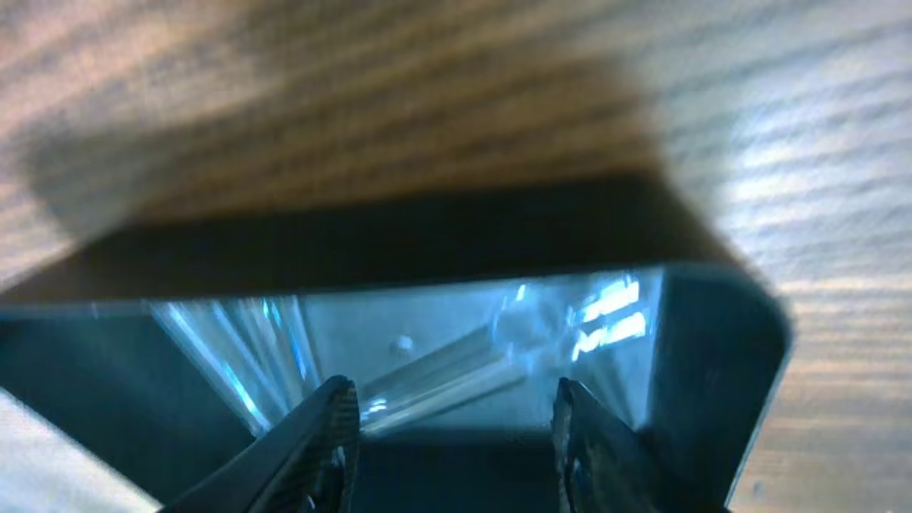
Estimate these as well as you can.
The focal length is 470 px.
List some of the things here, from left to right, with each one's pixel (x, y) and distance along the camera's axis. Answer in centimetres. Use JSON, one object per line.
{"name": "black plastic bin", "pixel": [81, 345], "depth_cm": 13.6}
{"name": "clear plastic tube", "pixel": [543, 328], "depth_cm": 14.4}

